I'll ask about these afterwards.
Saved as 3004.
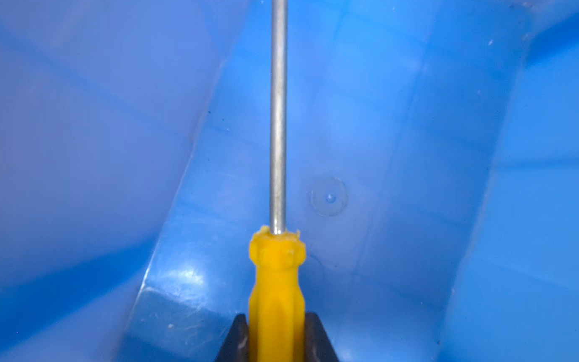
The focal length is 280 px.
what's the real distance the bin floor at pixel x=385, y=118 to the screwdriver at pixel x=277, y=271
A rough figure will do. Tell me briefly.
Just about 83 mm.
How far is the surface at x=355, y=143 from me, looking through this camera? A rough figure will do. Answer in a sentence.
I'd say 130 mm.
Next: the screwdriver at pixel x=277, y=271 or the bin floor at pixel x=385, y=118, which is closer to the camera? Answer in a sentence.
That's the screwdriver.
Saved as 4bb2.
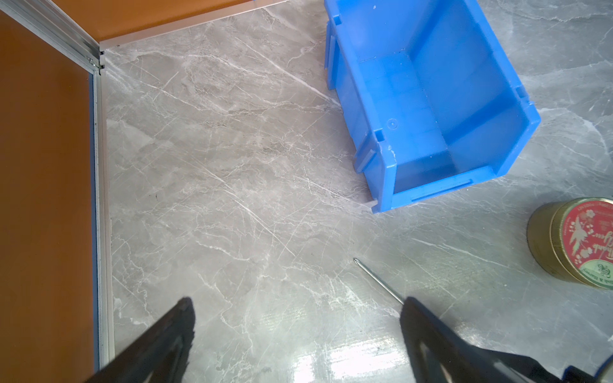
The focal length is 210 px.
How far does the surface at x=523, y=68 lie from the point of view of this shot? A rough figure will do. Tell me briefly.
Depth: 337 mm.
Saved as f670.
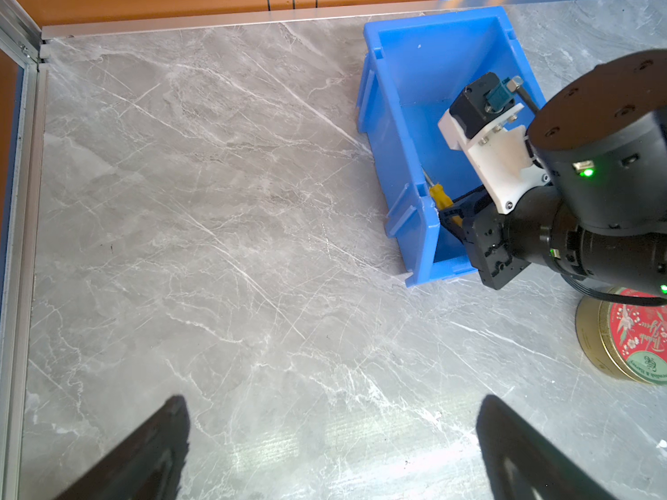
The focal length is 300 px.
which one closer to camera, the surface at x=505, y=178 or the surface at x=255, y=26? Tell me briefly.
Should be the surface at x=505, y=178.
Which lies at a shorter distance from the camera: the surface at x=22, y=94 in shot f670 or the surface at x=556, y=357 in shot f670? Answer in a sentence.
It's the surface at x=556, y=357 in shot f670.
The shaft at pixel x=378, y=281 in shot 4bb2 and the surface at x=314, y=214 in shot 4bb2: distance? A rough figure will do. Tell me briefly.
Best guess: 122 mm.
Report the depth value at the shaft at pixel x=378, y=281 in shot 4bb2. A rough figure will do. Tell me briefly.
About 293 mm from the camera.
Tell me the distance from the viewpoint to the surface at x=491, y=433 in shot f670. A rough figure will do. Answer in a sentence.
That's 90 mm.
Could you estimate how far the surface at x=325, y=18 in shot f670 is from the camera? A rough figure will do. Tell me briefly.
431 mm or so.
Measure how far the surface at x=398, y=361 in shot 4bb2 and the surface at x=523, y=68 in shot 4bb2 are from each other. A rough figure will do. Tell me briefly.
Looks like 447 mm.
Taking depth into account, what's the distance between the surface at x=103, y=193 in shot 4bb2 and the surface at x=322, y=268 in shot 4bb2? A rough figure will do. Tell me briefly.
Close to 370 mm.
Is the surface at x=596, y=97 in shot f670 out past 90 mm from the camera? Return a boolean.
True
